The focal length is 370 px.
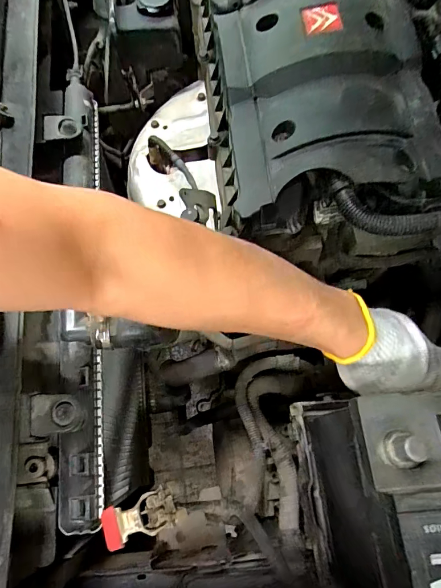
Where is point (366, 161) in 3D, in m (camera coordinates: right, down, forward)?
(0.124, -0.110, 0.350)

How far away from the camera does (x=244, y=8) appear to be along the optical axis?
467 mm

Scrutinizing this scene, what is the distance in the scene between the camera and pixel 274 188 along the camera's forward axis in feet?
1.219

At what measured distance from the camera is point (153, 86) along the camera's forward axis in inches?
23.36

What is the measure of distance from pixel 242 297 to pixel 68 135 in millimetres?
329

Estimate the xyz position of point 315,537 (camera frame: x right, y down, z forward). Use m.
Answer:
(0.101, 0.266, 0.374)

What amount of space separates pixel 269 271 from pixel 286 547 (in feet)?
1.131

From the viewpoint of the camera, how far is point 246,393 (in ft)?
1.612

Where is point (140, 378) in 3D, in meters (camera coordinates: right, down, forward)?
(-0.166, 0.177, 0.713)

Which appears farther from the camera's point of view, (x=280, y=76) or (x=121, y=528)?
(x=280, y=76)

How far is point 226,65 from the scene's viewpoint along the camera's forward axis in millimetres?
438

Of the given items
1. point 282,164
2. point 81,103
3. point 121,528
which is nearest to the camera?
point 121,528

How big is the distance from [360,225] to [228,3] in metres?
0.321

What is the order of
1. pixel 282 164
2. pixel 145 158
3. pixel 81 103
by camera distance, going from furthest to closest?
1. pixel 145 158
2. pixel 81 103
3. pixel 282 164

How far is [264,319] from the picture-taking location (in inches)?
11.47

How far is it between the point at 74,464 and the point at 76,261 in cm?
22.6

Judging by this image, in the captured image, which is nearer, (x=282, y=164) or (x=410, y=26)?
(x=282, y=164)

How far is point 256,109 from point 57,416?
0.366 metres

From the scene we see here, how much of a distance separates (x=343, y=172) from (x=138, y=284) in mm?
216

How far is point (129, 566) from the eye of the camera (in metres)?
0.413

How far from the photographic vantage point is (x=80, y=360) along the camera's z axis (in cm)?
37.1

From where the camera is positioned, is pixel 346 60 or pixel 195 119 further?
pixel 195 119

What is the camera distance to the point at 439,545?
228 millimetres
